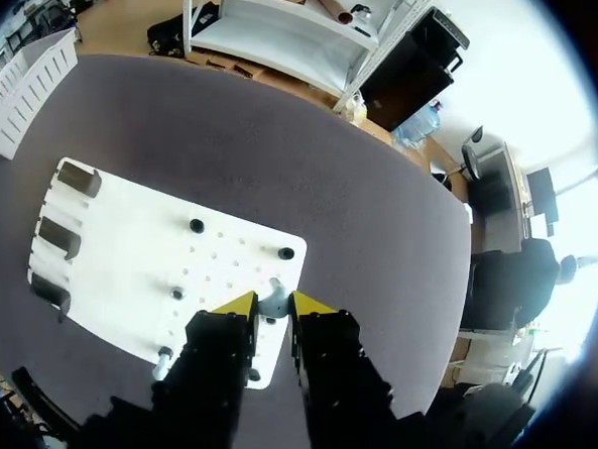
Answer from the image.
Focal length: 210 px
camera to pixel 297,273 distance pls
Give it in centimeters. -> 19.4cm.
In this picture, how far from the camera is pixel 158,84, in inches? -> 7.0in.
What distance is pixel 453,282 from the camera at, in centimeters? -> 29.4cm.
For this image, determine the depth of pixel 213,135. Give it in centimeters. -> 19.4cm.
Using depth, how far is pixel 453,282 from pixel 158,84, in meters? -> 0.537m.
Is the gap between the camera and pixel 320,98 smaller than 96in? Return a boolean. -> True
